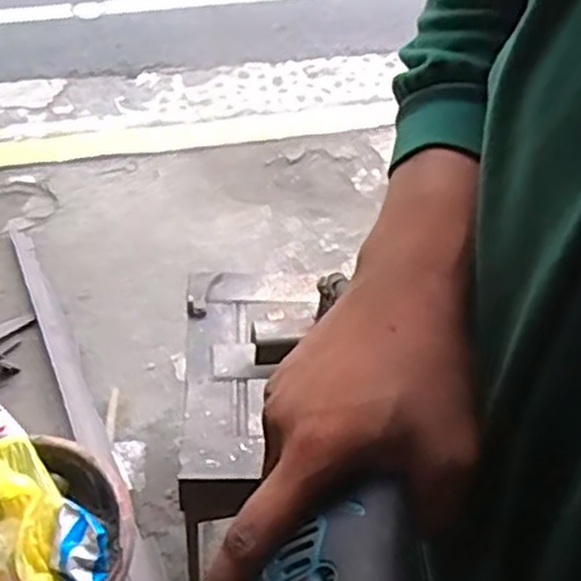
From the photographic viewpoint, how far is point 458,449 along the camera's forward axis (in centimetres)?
31.5

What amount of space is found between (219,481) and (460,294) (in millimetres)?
810

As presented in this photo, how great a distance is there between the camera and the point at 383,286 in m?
0.34

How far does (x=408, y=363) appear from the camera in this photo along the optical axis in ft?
1.05

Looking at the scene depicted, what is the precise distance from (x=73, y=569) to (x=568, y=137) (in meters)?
1.13

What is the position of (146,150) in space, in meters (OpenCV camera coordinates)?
(-0.482, -0.468, 2.626)

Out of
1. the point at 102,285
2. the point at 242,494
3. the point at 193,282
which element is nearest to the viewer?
the point at 242,494

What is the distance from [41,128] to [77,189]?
1.447ft

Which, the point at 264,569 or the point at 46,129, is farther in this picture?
the point at 46,129

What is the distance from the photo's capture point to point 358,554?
0.993 ft

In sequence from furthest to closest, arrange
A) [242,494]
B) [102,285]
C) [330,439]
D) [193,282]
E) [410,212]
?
[102,285], [193,282], [242,494], [410,212], [330,439]

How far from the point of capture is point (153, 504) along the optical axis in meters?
1.58

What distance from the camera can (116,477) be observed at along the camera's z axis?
1.25 metres

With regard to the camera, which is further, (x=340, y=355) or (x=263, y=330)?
(x=263, y=330)

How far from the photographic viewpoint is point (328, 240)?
225.5 centimetres

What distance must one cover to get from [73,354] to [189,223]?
0.62 m

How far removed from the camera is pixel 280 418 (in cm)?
33.5

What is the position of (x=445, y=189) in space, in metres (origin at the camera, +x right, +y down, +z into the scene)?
(0.069, -0.044, 0.349)

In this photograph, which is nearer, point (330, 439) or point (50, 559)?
point (330, 439)

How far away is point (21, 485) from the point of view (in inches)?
47.72

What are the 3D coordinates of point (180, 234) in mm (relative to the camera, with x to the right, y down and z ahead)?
(-319, -163, 2272)

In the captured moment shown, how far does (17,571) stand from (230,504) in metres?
0.38

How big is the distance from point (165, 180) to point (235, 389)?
1.39 metres
